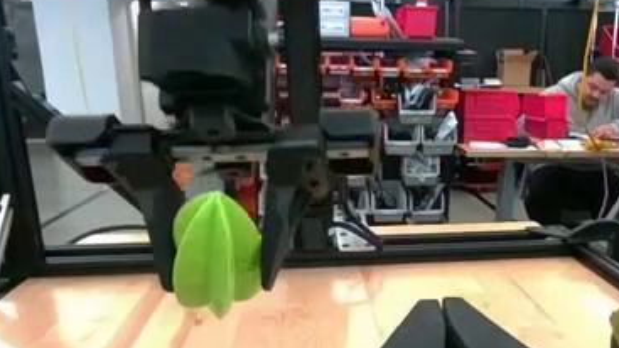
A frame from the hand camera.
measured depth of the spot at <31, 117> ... 67.9 cm
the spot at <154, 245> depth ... 30.4 cm
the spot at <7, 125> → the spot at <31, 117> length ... 2.6 cm
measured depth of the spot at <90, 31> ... 496.4 cm
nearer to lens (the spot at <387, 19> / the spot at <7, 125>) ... the spot at <7, 125>
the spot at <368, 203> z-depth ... 238.2 cm
